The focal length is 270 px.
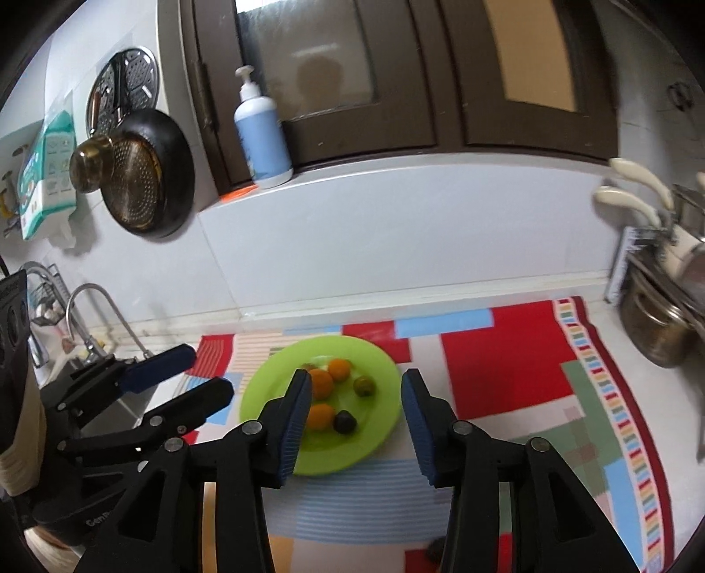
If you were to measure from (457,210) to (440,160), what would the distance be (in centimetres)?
7.2

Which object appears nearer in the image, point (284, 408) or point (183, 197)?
point (284, 408)

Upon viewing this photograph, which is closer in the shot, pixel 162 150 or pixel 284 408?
pixel 284 408

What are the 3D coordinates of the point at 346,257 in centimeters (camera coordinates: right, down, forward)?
(-1.5, -6.5, 38.8)

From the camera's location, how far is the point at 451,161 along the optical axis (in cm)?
30.7

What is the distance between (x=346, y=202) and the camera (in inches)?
13.27

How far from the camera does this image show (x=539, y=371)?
30.5 centimetres

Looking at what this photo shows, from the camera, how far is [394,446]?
27.5 cm

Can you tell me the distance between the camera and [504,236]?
0.348m

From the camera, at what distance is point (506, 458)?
0.065 metres

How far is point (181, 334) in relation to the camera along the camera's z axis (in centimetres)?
48.8

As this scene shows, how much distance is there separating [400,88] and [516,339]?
15.89 inches

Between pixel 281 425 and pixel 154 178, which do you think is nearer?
pixel 281 425

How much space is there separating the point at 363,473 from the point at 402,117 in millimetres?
458

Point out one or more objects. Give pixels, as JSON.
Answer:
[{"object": "faucet", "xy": [109, 299]}]

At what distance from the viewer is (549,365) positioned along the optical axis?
307 mm

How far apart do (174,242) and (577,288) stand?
71.1cm

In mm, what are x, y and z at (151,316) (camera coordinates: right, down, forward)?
(-470, 31, 490)
